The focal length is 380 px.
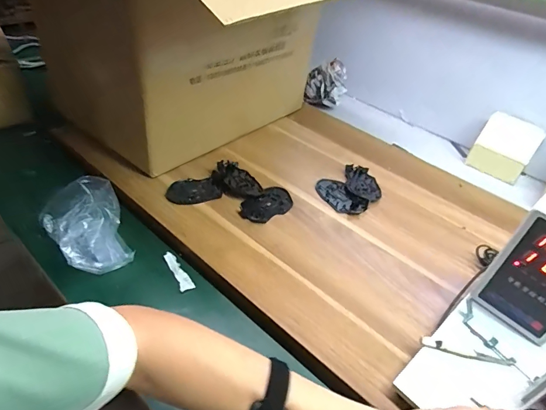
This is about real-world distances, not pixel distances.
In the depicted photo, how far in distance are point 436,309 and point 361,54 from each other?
2.535ft

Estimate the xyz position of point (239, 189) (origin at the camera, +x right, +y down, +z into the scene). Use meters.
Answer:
(-0.064, -0.030, 0.727)

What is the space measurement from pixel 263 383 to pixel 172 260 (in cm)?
32.4

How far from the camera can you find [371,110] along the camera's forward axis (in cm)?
113.3

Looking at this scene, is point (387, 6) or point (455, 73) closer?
point (387, 6)

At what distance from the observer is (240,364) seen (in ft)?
1.143

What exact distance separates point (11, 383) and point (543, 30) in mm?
1190

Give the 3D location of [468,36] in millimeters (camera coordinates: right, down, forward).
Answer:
(512, -442, 1003)

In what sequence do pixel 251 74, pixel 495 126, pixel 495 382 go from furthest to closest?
pixel 495 126 > pixel 251 74 > pixel 495 382

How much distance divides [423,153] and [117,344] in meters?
0.964

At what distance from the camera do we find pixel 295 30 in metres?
0.827

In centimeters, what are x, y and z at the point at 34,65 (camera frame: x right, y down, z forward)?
(-67.4, -39.5, 106.0)

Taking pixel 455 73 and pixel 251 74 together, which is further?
pixel 455 73

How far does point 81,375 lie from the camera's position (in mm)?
279

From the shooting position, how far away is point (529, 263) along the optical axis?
0.497m

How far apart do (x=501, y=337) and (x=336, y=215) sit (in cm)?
32.2

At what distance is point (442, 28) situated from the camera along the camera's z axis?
3.286ft

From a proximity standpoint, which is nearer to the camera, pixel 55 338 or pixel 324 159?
pixel 55 338

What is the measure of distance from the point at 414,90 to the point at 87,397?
1.133 m

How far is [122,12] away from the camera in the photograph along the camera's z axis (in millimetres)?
724

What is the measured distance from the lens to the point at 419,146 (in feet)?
3.556

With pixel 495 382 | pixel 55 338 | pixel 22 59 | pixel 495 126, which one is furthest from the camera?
pixel 22 59

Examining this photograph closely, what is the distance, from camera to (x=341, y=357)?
50.8 cm
